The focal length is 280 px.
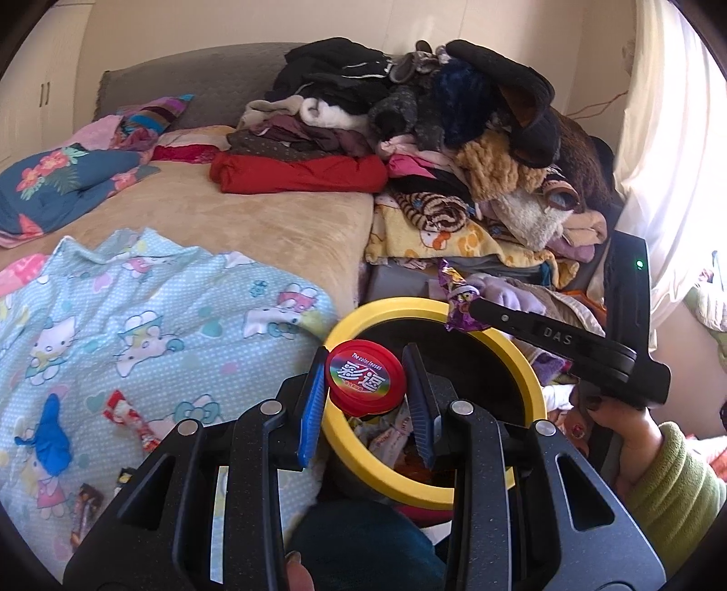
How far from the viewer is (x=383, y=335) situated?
1.194 feet

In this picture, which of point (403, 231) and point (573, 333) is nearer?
point (573, 333)

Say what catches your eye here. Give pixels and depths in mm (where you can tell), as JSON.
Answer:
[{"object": "purple snack wrapper", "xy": [457, 296], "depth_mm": 249}, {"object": "red round-lidded candy tub", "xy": [366, 384], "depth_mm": 100}, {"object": "red-and-white wrapper", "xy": [132, 418]}, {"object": "dark wrapper", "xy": [87, 505]}, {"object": "light blue cartoon blanket", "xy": [159, 328], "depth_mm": 281}]

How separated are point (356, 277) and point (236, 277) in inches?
13.19

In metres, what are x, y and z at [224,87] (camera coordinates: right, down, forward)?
(-0.731, -1.066, 1.055)

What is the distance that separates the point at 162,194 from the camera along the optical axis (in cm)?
62.8

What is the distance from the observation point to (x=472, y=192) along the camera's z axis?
2.535 feet

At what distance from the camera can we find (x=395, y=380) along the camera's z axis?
10.3 centimetres

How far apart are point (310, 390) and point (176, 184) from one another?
92.4 centimetres

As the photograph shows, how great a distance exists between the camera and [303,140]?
0.81m

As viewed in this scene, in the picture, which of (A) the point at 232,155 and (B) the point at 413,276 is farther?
(B) the point at 413,276

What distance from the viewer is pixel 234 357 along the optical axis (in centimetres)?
27.0

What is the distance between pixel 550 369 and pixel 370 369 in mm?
552

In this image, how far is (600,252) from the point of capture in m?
0.72

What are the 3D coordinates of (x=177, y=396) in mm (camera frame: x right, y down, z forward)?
(-184, 106, 218)

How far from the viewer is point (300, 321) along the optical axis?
0.32 m

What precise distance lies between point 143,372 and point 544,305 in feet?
2.71
